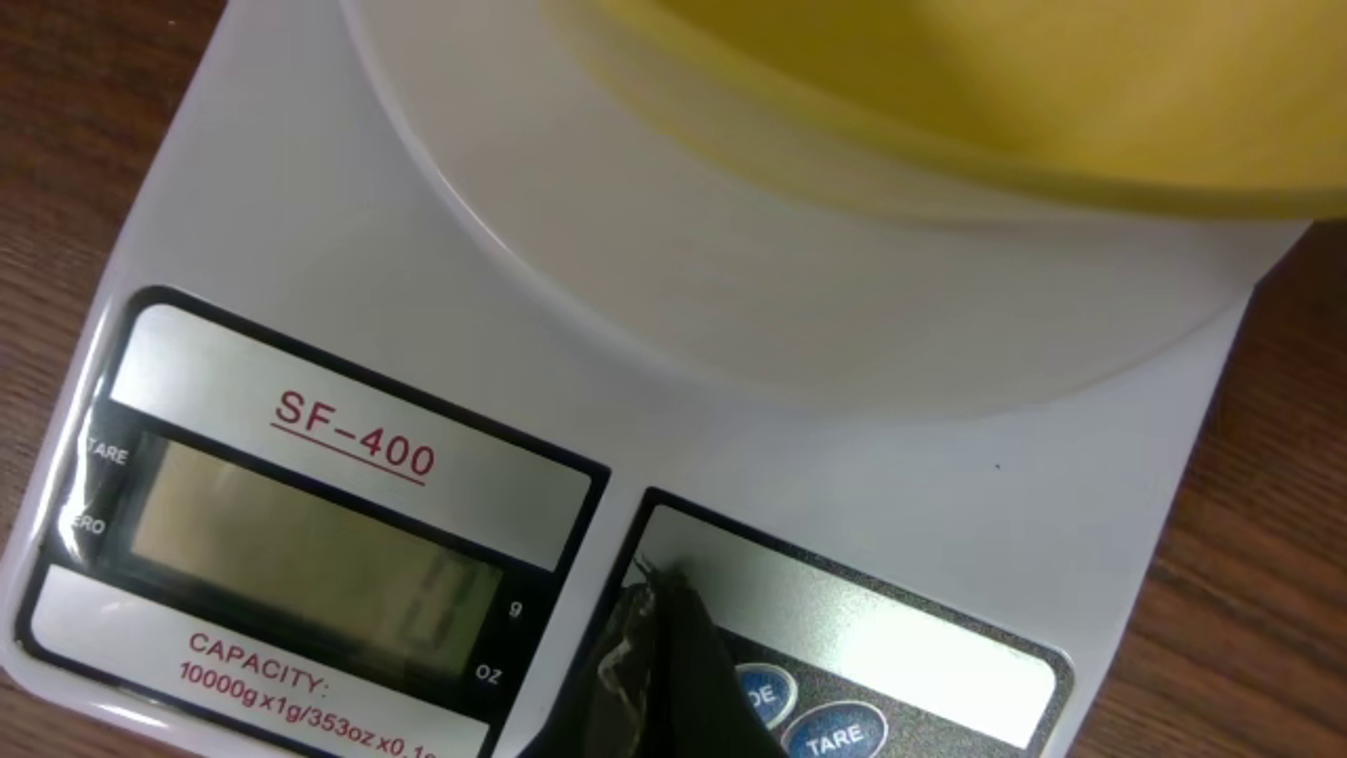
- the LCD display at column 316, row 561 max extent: 4.9 cm
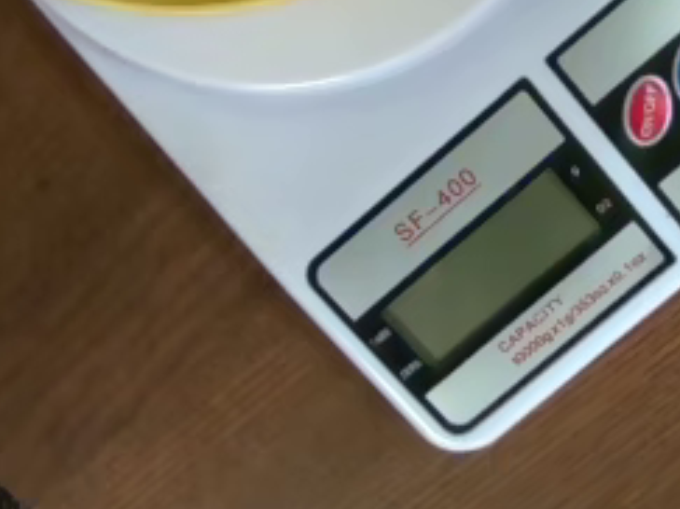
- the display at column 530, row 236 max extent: 5.2 cm
